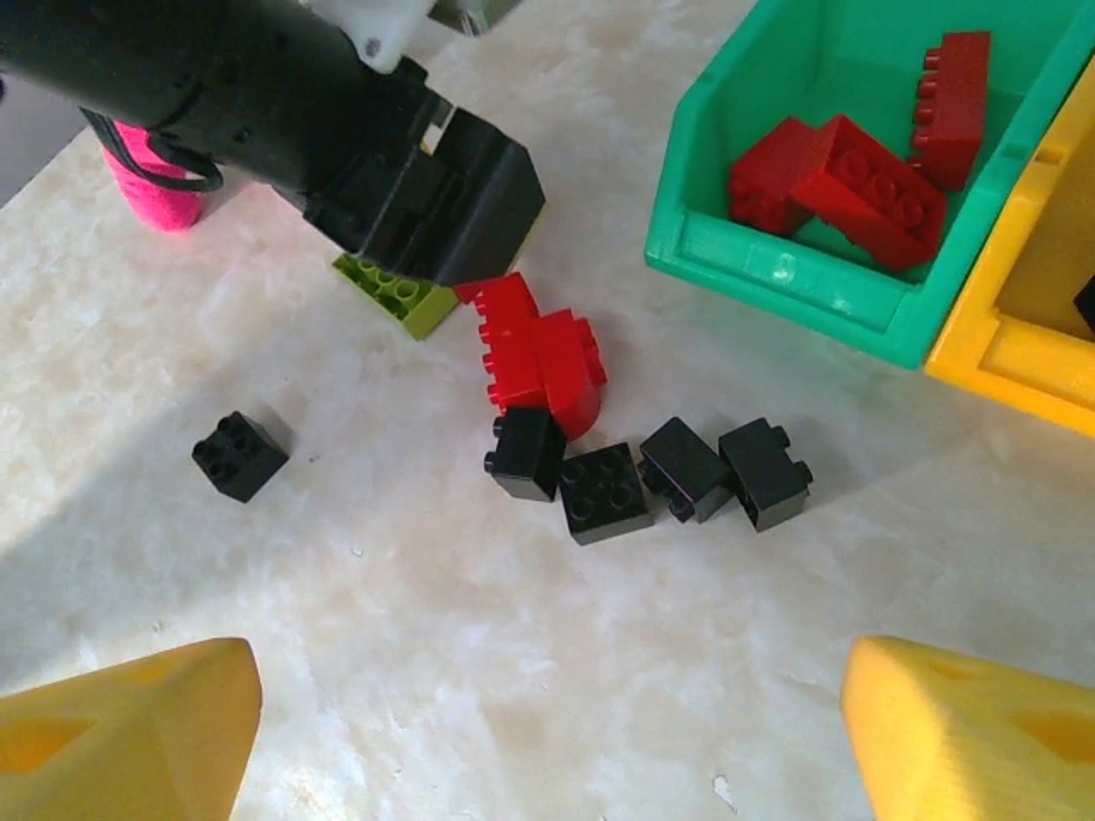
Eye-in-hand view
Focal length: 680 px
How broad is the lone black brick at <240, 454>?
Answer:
About 3.5 cm.
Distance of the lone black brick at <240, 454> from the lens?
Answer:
About 32.3 cm.
